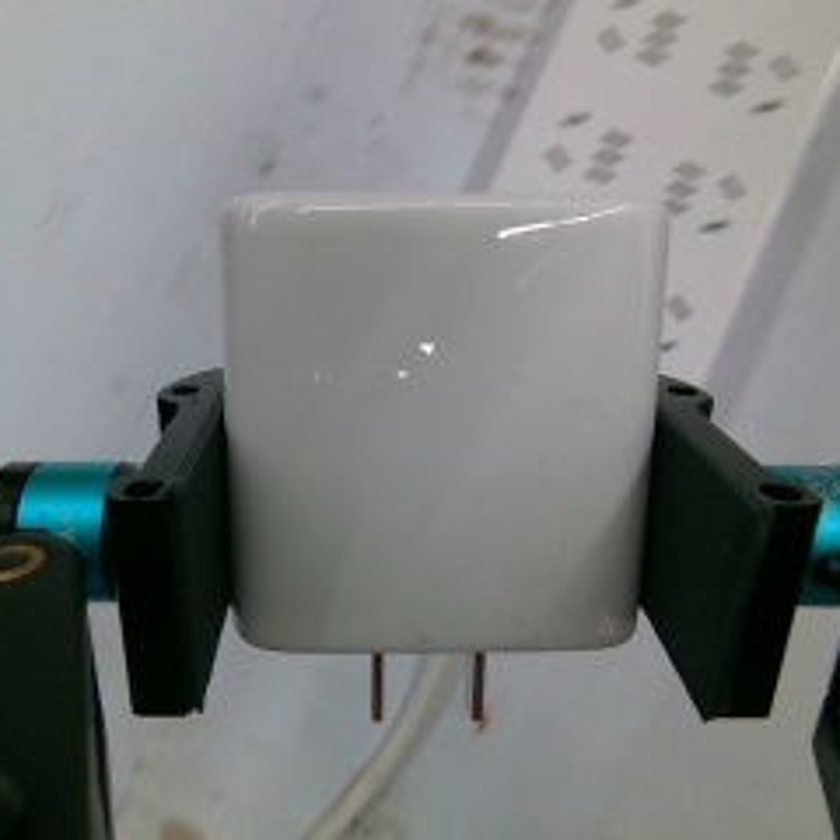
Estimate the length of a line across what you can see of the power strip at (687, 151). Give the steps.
Real span ≈ 8.7 cm
Edges: (533, 85), (787, 195)
Apparent span = √((787 − 533)² + (195 − 85)²) = 277 px
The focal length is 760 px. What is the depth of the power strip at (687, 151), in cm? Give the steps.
Distance = focal length × real span ÷ apparent span = 760 × 8.7 ÷ 277 = 23.9 cm
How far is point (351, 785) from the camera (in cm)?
25.9
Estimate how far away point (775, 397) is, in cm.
26.0
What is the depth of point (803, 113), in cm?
23.9
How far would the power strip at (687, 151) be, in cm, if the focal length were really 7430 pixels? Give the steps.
Distance = focal length × real span ÷ apparent span = 7430 × 8.7 ÷ 277 = 233.4 cm
